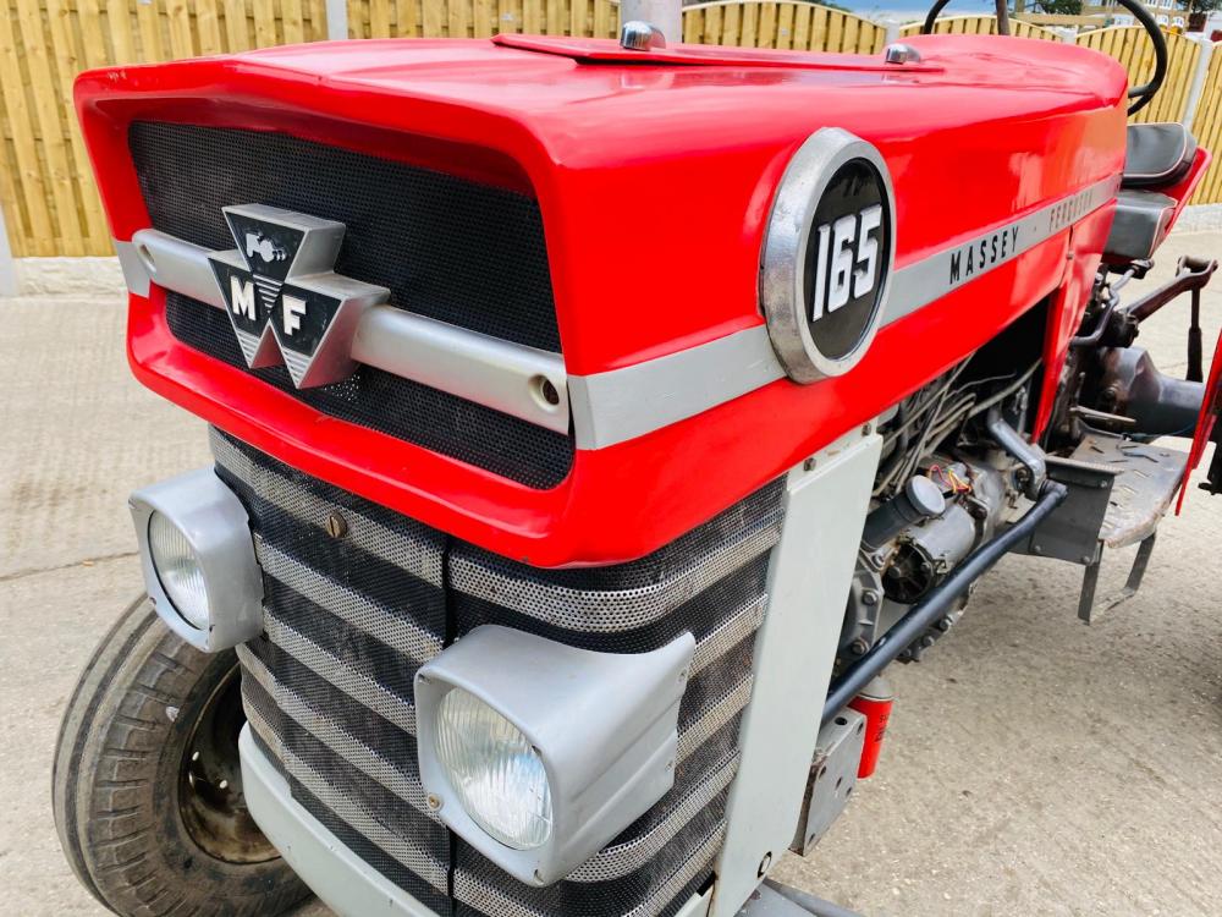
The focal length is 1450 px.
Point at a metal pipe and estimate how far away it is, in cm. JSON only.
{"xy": [939, 603], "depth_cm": 170.0}
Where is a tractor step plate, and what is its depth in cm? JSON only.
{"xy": [1133, 486], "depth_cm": 224.3}
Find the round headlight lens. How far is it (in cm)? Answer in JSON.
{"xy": [494, 772], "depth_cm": 115.4}
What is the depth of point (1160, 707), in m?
2.341
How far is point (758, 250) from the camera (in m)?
1.087
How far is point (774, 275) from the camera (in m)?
1.086
